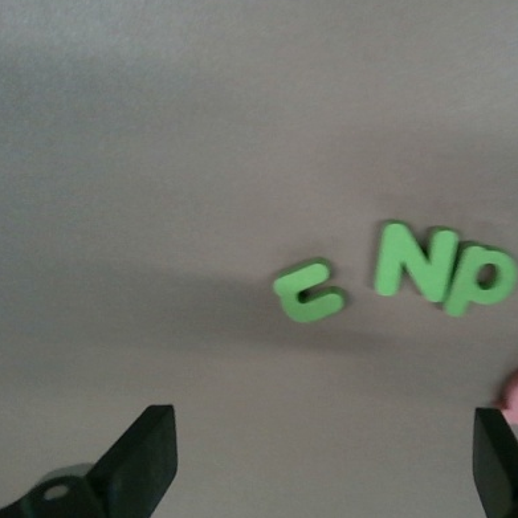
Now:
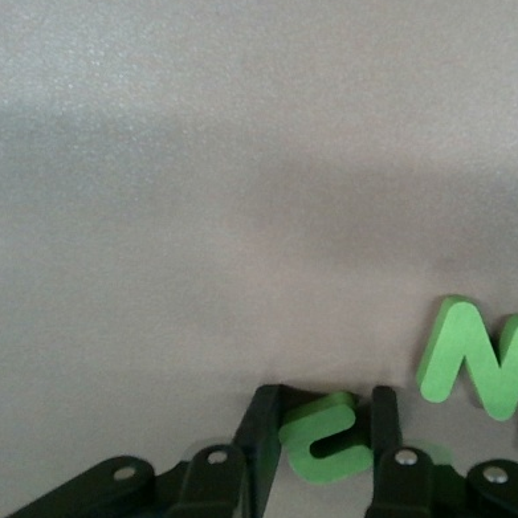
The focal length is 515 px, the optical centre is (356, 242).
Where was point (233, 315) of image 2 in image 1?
[235, 199]
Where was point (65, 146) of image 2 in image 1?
[116, 68]
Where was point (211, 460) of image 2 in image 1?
on the gripper
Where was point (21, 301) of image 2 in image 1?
[83, 182]
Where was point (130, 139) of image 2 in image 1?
[163, 66]
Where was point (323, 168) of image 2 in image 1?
[303, 93]
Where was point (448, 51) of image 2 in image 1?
[395, 9]
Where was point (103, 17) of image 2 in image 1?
out of view
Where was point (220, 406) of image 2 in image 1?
[224, 265]
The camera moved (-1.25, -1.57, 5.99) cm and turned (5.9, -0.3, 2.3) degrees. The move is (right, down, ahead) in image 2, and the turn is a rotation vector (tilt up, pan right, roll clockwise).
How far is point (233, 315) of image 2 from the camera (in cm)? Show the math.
In image 1: (235, 199)
Lens distortion: small
With the camera's turn undone = (235, 199) rotated by (-5.9, 0.3, -2.3) degrees = (238, 257)
Disparity in y = 257 − 315 = -58 px
Pixels from centre = 257 − 242 = 15 px
Depth = (focal length × move down − pixels from centre × move ahead) ÷ disparity = (515 × (-1.57) − 15 × 5.99) ÷ (-58) = (-808.55 − 89.85) ÷ (-58) = -898.4 ÷ (-58) = 15.5 cm
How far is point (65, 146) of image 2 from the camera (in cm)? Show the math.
In image 1: (116, 68)
Lens distortion: small
With the camera's turn undone = (116, 68) rotated by (-5.9, 0.3, -2.3) degrees = (120, 135)
Disparity in x = 120 − 65 = 55 px
Pixels from centre = 120 − 356 = -236 px
Depth = (focal length × move right − pixels from centre × move ahead) ÷ disparity = (515 × (-1.25) − (-236) × 5.99) ÷ 55 = (-643.75 − (-1413.64)) ÷ 55 = 769.89 ÷ 55 = 14.0 cm
